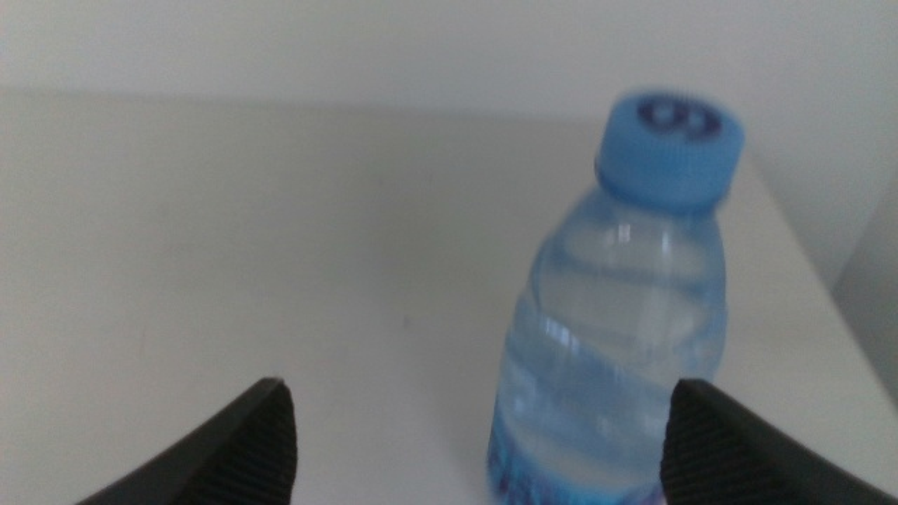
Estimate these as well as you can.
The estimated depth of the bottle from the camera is 6.8 in.
